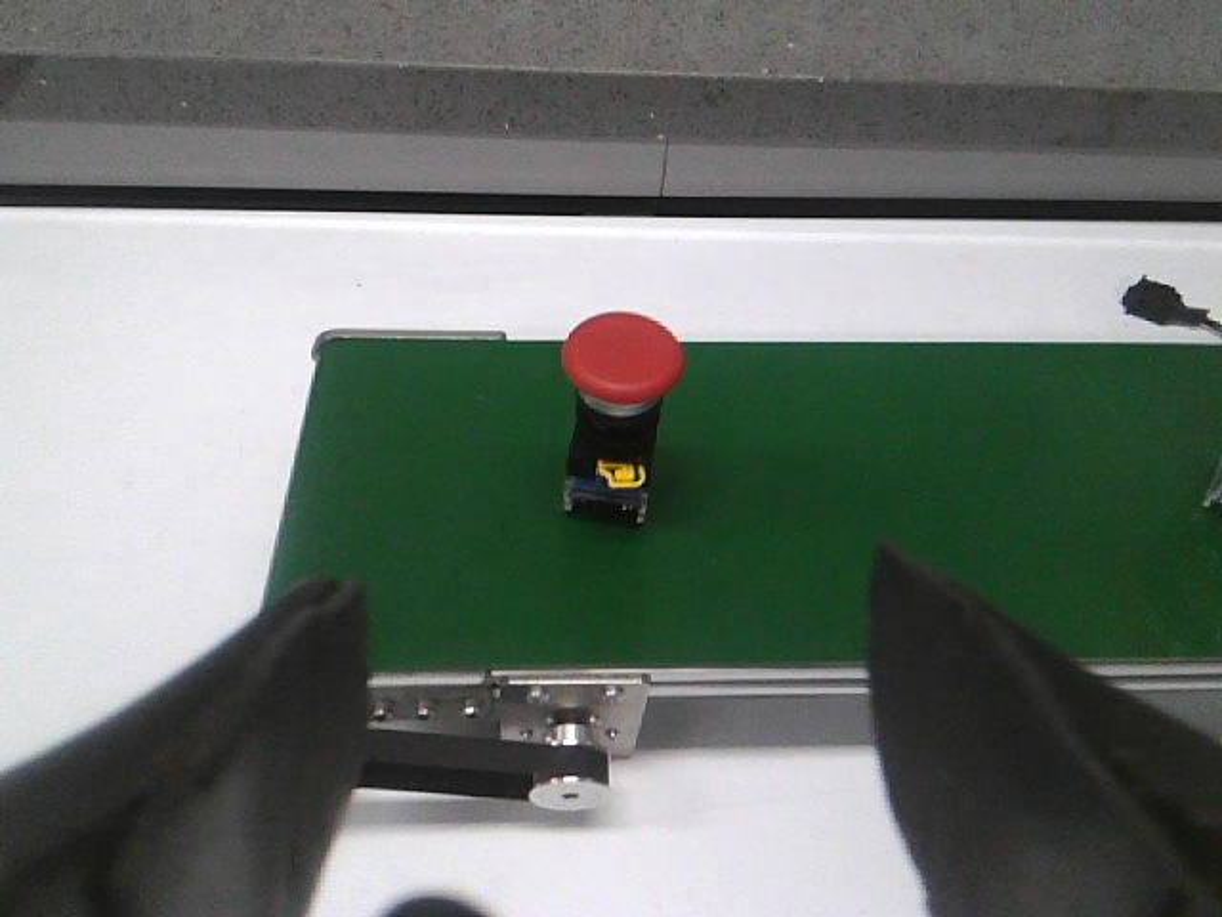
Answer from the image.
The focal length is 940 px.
In a swap of the red button seen at [621, 358] and the green conveyor belt seen at [1041, 469], is the green conveyor belt seen at [1041, 469]'s trip across the image toward the right or left?
=> left
For someone standing across from the camera and looking straight back at it, is the green conveyor belt seen at [1041, 469] to the right or left of the red button seen at [621, 358]?
=> left
